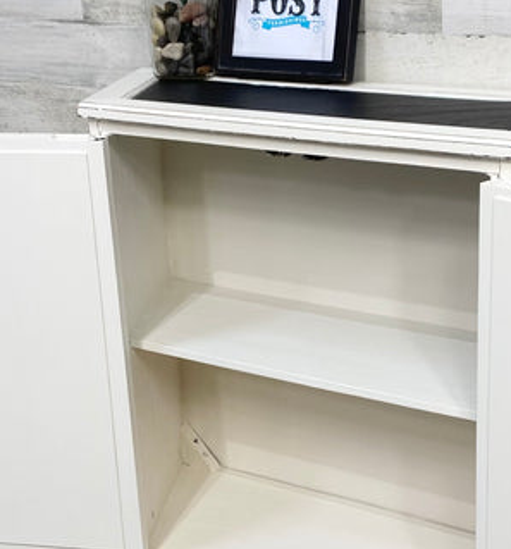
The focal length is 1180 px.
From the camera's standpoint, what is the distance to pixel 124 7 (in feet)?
7.24

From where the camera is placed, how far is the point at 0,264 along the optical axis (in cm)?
191

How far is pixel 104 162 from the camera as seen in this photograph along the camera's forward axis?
182cm

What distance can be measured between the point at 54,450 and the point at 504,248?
90 cm

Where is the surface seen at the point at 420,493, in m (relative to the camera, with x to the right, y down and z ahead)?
(0.29, 0.38, 2.05)

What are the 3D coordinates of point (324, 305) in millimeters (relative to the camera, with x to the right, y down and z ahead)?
(120, 54, 2054)

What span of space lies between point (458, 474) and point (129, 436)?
0.56m

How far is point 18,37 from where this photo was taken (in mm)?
2388

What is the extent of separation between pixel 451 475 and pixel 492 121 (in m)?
0.72

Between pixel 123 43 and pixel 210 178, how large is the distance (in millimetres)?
316

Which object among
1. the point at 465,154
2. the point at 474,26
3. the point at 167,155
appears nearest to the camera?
the point at 465,154

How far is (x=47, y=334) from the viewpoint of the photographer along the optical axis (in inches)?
75.7

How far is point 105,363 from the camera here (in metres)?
1.91

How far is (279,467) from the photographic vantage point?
2230mm

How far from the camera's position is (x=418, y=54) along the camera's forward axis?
6.13 feet

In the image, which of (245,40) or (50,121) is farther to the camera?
(50,121)

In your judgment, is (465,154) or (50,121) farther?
(50,121)

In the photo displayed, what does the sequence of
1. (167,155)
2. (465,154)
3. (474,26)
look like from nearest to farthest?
(465,154) → (474,26) → (167,155)

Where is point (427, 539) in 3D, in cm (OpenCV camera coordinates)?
(30, 46, 200)

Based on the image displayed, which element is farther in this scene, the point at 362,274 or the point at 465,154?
the point at 362,274

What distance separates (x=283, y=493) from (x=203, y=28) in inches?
33.5

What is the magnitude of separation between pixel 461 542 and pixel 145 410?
59 centimetres

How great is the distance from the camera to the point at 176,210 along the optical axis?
2172mm
